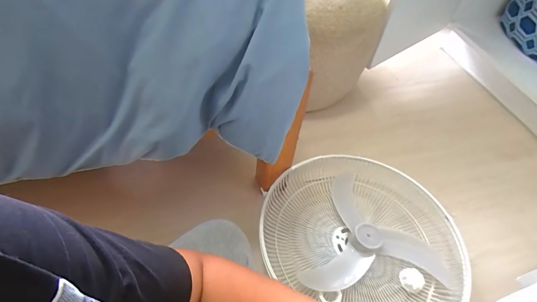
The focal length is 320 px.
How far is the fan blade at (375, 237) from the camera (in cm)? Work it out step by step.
Edge pixels: (297, 278), (454, 278)
Real size ≈ 36.1 cm
Size in the image = 454 − 297 = 157 px
Depth = focal length × real size ÷ size in the image = 320 × 36.1 ÷ 157 = 73.6 cm
